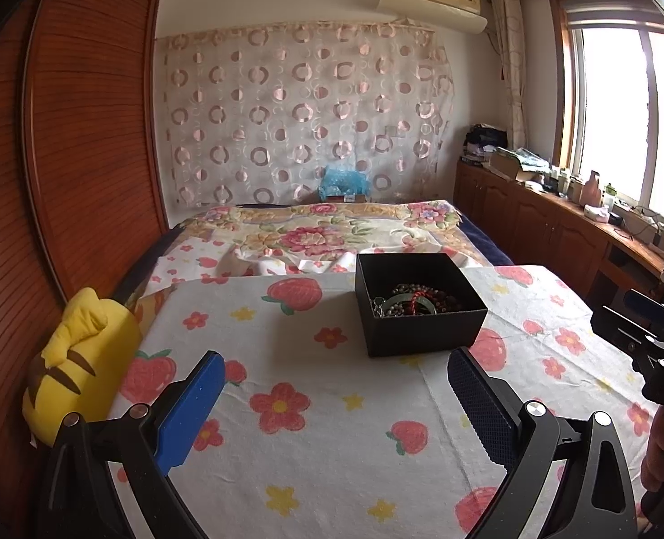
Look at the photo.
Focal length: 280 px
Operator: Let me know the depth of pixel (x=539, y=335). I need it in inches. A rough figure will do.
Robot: It's roughly 11 in from the lens.
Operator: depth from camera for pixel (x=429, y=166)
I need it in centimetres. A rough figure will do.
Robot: 202 cm or so.
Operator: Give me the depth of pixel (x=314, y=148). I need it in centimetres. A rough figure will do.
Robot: Approximately 197 cm.
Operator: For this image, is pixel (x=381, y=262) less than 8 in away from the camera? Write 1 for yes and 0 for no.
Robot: 0
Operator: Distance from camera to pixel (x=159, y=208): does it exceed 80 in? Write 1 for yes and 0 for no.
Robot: 0
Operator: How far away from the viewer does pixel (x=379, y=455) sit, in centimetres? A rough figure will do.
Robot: Pixel (x=379, y=455) sits about 19 cm away.
